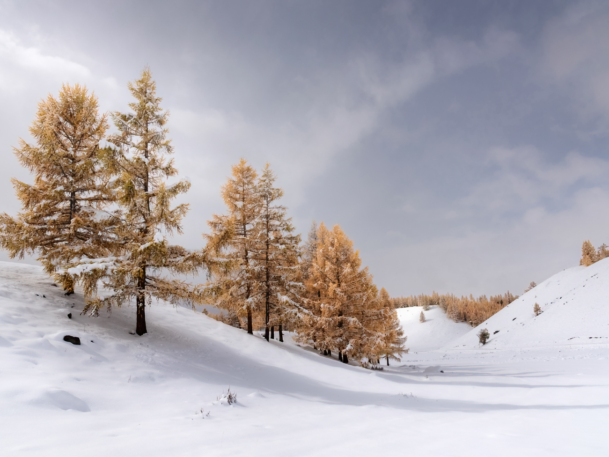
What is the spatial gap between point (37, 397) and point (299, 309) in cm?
1446

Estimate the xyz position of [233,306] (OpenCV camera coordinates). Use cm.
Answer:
(-468, 524, 1998)

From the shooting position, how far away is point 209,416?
6.87 metres

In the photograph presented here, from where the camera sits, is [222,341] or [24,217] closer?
[24,217]

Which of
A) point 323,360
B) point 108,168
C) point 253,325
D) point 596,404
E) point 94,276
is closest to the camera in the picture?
point 596,404

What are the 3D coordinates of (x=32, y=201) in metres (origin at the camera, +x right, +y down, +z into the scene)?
(-11.65, -1.15, 13.50)

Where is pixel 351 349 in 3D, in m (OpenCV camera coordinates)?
(3.57, 8.96, 21.33)

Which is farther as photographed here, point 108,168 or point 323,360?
point 323,360

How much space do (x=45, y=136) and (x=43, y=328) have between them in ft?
26.4

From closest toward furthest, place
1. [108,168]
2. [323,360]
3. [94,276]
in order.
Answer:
[94,276]
[108,168]
[323,360]

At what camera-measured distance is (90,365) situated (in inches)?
358

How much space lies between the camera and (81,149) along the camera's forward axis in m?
14.5

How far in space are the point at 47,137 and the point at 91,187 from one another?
7.93 feet

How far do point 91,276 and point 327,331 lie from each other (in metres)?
15.7

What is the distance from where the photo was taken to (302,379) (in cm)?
1330

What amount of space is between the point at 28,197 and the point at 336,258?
18.1 metres

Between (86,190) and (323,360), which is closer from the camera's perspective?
(86,190)

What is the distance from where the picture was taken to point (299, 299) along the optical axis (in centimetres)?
2188

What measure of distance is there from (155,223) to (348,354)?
1654 centimetres

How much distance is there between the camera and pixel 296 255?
2135 cm

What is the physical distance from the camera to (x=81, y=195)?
14.6 meters

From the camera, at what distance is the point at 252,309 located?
19.3m

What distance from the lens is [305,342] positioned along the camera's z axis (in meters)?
23.6
